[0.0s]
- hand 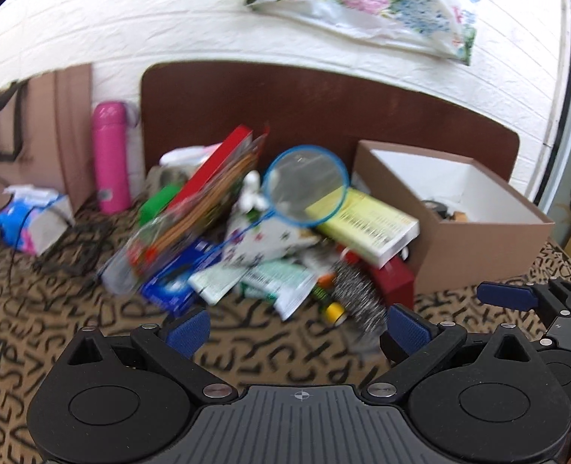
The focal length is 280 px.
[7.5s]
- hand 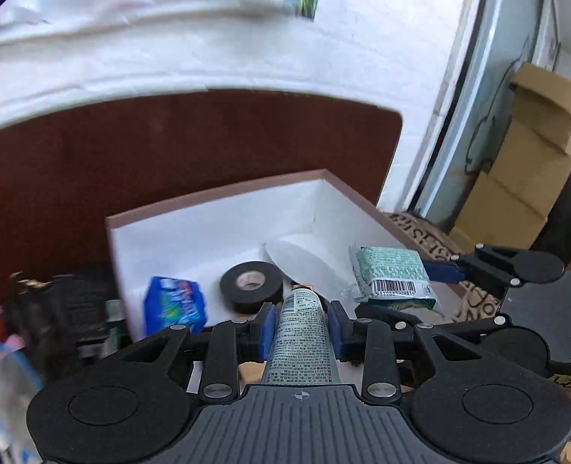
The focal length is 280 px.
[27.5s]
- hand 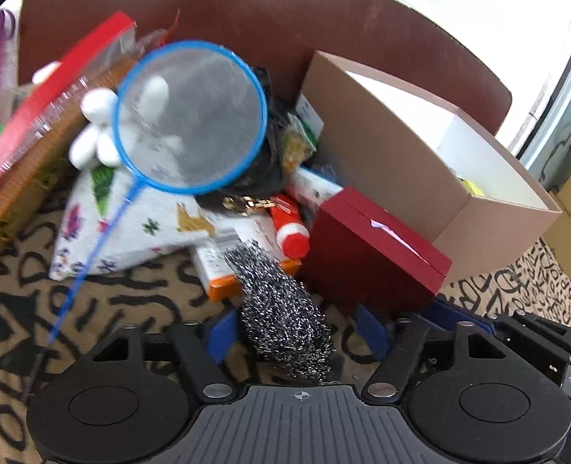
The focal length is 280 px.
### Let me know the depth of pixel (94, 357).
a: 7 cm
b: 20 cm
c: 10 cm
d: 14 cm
a

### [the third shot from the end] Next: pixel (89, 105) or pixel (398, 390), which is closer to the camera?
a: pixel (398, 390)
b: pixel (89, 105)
a

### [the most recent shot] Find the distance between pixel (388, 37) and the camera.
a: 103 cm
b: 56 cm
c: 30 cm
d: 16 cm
c

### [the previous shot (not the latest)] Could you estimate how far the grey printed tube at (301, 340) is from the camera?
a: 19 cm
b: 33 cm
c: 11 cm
c

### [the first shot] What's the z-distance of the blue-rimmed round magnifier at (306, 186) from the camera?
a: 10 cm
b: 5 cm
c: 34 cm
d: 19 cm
c

